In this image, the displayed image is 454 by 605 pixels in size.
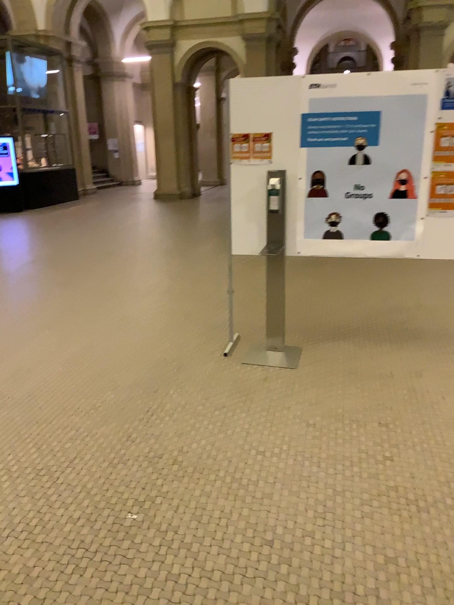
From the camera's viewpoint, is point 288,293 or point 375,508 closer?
point 375,508

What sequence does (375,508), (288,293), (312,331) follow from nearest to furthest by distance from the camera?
(375,508) < (312,331) < (288,293)

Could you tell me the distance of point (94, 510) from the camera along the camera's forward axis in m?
2.16

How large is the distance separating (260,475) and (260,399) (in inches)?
29.6

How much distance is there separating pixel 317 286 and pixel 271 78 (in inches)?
86.4

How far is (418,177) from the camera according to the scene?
10.7 ft

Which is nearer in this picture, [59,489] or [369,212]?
[59,489]

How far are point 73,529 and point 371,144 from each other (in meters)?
2.80

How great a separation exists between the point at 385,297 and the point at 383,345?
3.06 ft

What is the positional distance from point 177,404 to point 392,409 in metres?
1.28

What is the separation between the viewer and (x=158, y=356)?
3711 millimetres

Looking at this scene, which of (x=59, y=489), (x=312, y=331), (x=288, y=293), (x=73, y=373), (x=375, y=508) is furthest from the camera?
(x=288, y=293)

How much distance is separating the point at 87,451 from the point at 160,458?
15.5 inches

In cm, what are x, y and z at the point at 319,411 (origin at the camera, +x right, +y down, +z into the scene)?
(55, 68, 293)

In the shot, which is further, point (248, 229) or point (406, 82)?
point (248, 229)

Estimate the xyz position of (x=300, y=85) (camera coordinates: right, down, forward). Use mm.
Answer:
(487, -1383, 3289)

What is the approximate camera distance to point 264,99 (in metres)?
3.36

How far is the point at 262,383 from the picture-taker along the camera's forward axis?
329 centimetres

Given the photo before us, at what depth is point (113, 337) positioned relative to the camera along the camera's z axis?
408 centimetres

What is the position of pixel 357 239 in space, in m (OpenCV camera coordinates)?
(0.91, -0.40, 3.47)

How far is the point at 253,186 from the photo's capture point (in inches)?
139

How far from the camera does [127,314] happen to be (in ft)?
15.0

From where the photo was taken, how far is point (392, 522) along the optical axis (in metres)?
2.06
